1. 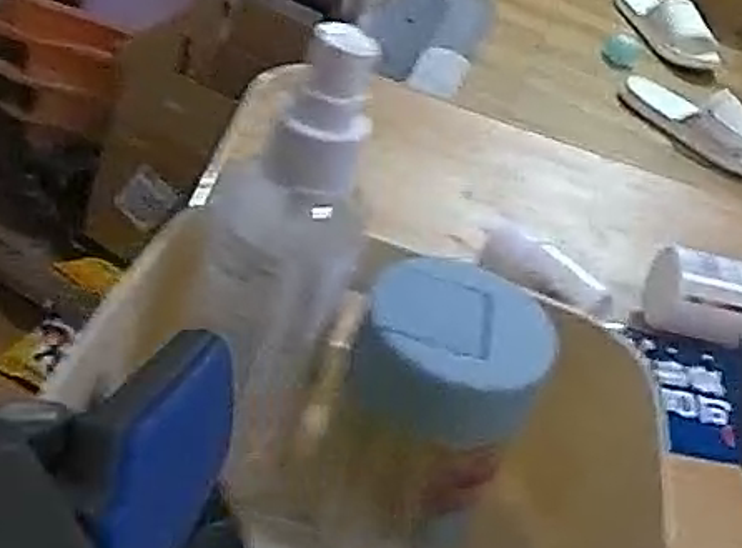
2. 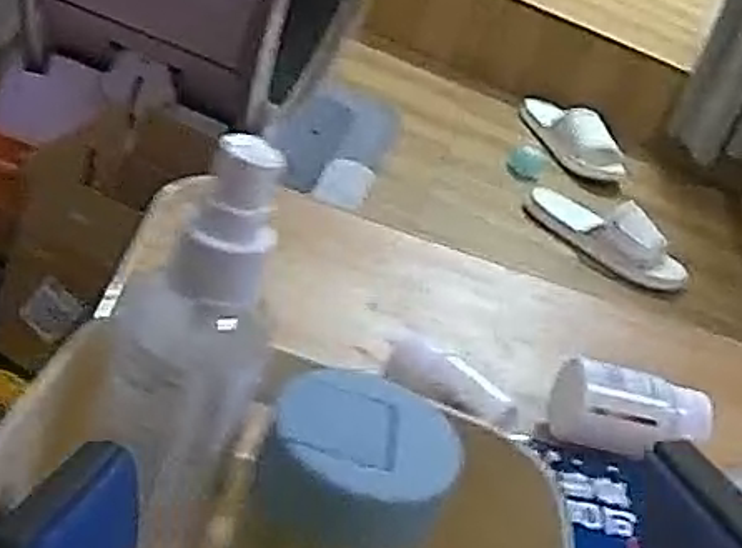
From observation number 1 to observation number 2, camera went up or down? up
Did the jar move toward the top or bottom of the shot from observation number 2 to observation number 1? top
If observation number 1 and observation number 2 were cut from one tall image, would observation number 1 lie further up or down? down
